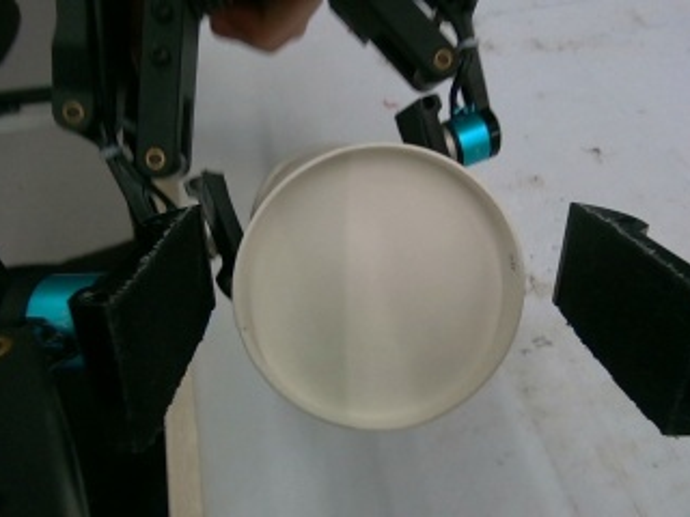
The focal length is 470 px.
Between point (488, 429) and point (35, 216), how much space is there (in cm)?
116.6

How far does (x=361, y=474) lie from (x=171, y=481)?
7.7 cm

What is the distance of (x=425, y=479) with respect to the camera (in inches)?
7.46

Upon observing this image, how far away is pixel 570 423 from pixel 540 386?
0.019 metres

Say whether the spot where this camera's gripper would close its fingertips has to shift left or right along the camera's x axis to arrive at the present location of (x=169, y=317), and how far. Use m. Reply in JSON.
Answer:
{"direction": "left", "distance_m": 0.040}

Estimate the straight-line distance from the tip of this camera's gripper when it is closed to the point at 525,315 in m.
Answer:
0.144

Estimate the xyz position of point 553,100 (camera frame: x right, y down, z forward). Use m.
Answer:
(0.145, -0.111, 0.324)

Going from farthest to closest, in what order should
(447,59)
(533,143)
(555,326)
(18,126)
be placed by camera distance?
(18,126), (533,143), (555,326), (447,59)

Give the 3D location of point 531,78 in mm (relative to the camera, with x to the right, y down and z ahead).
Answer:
(136, -131, 338)

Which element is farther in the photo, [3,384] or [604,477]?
[604,477]

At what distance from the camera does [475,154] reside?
0.140 metres

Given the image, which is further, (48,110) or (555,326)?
(48,110)

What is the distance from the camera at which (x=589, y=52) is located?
357 mm

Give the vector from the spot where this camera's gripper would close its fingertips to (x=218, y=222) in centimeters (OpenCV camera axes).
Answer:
(-4.5, -1.6, 1.9)

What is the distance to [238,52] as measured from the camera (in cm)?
36.3

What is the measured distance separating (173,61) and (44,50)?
1637 mm

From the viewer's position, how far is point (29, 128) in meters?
1.227

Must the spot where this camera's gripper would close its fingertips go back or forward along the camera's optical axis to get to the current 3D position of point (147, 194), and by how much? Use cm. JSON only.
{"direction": "forward", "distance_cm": 2.0}

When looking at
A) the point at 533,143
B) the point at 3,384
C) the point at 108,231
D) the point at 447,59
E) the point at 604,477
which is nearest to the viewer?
the point at 3,384

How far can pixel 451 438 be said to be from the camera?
19.8cm

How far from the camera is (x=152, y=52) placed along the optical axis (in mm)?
118

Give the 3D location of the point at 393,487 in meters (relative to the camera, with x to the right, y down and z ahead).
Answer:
(0.020, 0.092, 0.188)

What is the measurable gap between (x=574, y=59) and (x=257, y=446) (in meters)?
0.348

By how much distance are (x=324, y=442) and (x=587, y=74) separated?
317 mm

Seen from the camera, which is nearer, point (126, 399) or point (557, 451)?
point (126, 399)

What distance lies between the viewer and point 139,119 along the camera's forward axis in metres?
0.121

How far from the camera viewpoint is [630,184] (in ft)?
0.916
